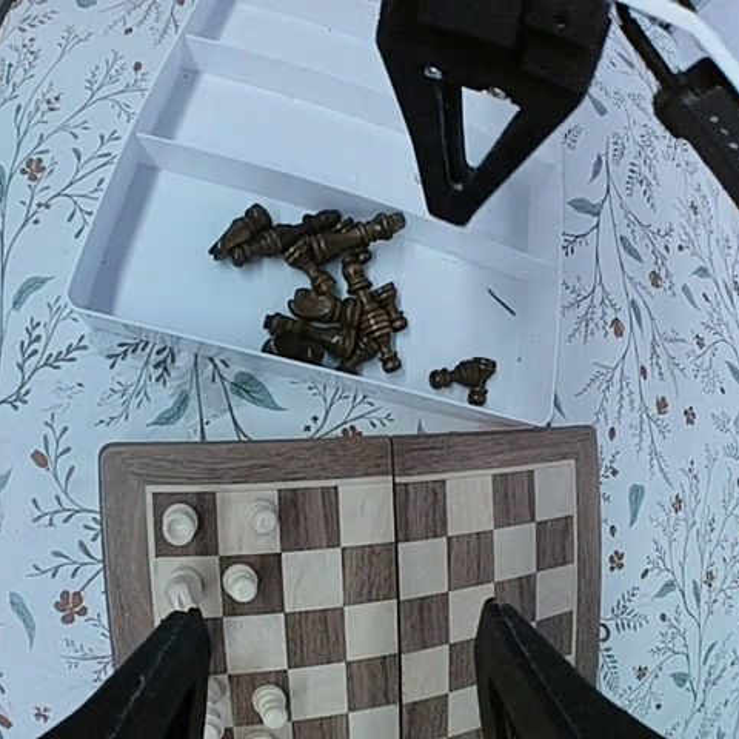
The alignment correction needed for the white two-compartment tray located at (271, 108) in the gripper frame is 3.9 centimeters left and 10.5 centimeters up.
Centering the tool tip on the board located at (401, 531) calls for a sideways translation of 3.3 centimeters right.
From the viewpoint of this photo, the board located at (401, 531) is 25.6 centimeters away.
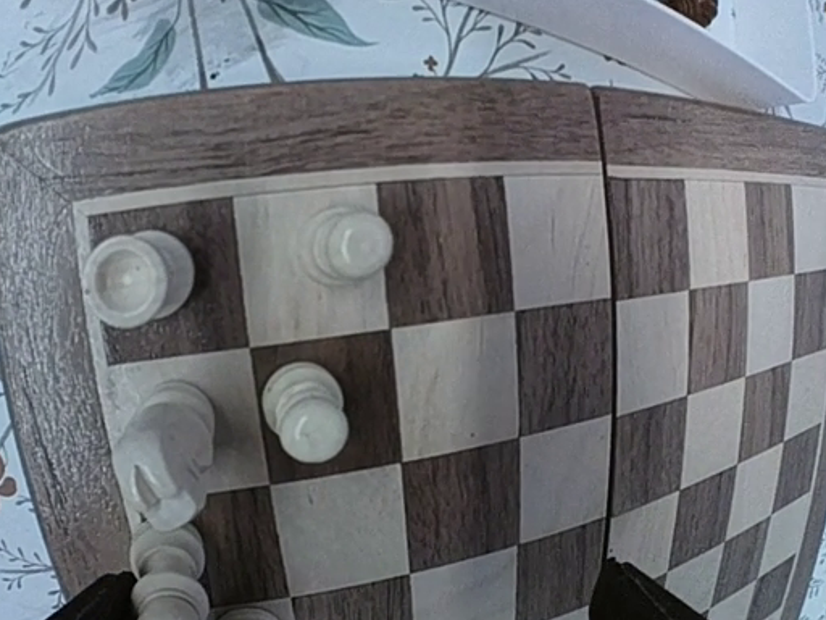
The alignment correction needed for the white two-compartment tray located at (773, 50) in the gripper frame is 14.8 centimeters right and 11.6 centimeters up.
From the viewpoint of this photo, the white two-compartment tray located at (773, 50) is 14.2 centimeters away.
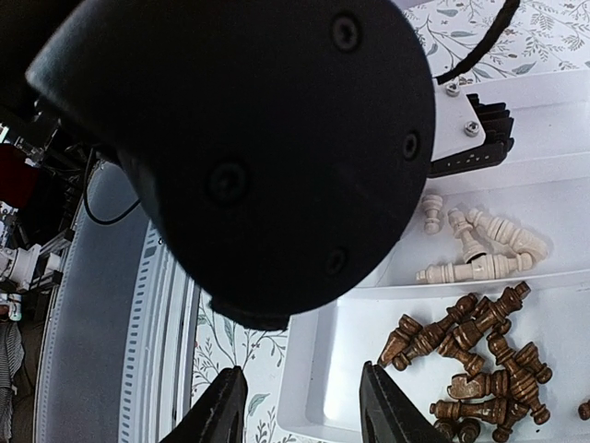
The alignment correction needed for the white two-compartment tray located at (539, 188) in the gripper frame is 18.0 centimeters right and 2.9 centimeters up.
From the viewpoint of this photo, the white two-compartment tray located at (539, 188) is 18.5 centimeters away.
